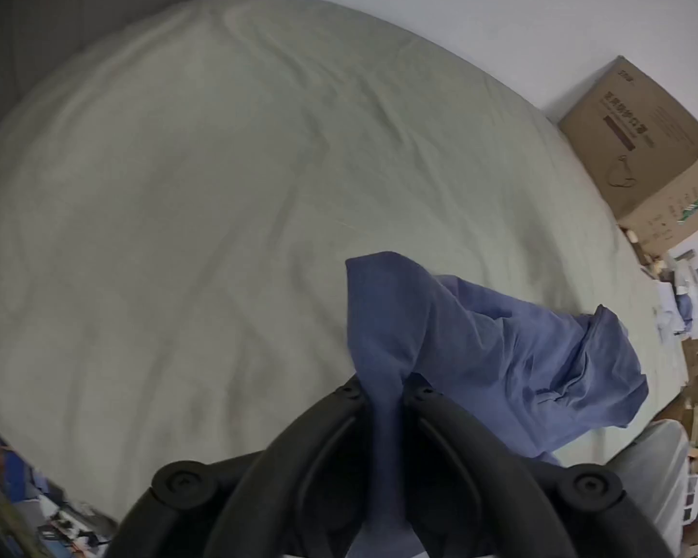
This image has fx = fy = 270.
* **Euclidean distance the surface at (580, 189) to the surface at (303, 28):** 825 mm
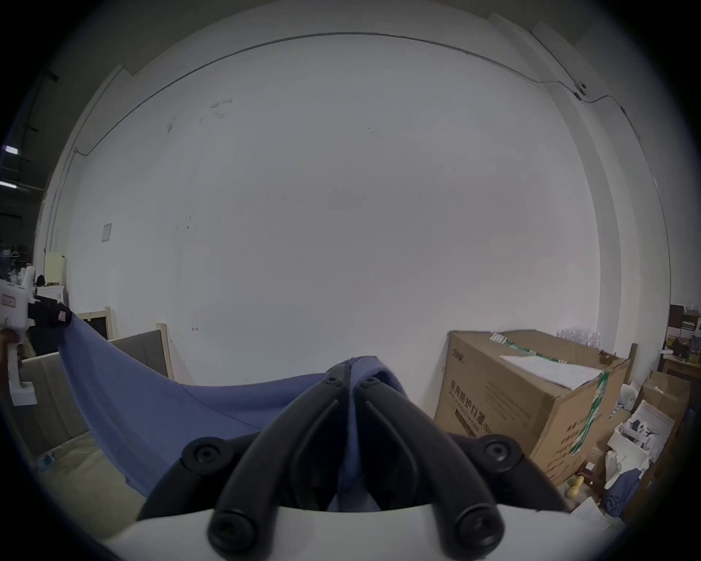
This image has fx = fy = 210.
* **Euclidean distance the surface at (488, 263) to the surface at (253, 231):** 1102 mm
